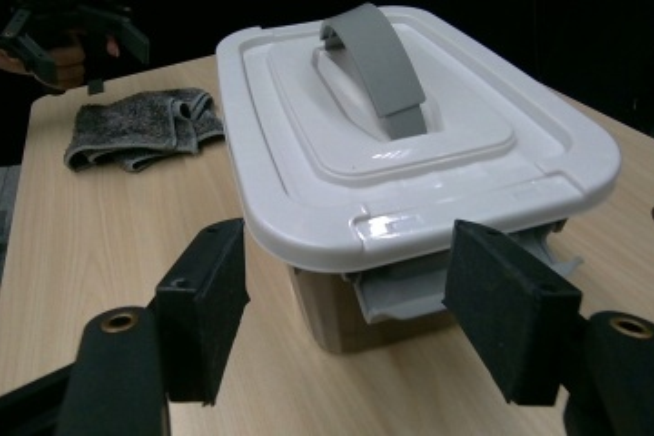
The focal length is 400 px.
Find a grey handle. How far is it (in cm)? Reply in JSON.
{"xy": [358, 31], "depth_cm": 19.7}
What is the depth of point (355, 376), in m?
0.242
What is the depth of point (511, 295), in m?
0.074
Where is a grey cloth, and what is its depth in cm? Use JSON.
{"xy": [151, 126], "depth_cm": 42.1}
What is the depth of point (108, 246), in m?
0.338
